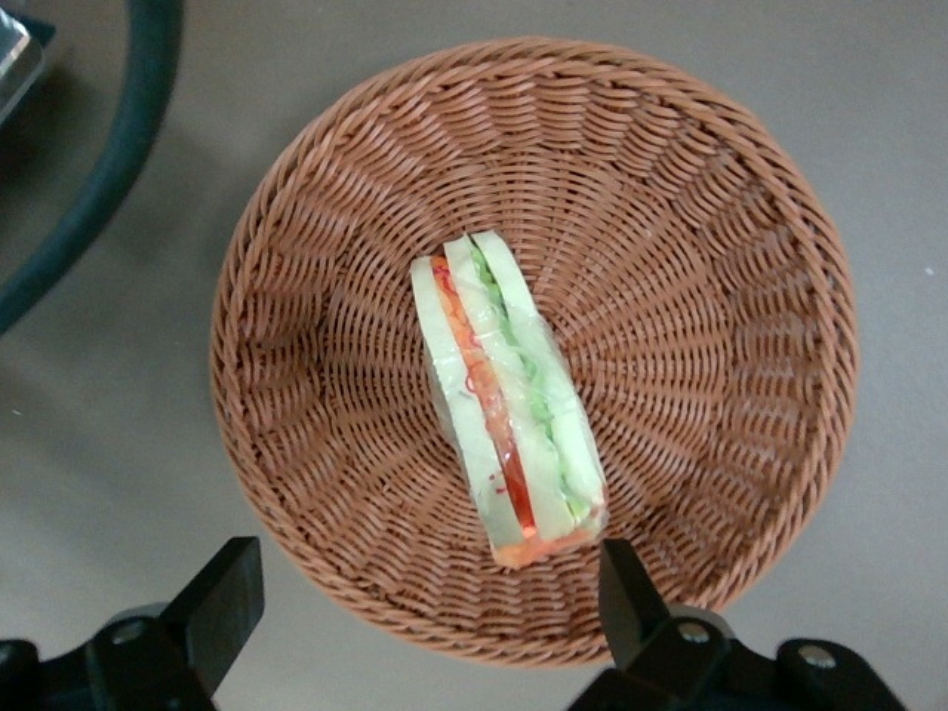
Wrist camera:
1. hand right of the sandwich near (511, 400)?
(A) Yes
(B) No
(B) No
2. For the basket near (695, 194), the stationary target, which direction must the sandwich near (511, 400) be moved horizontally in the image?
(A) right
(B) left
(A) right
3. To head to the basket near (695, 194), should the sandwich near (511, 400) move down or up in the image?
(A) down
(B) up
(B) up
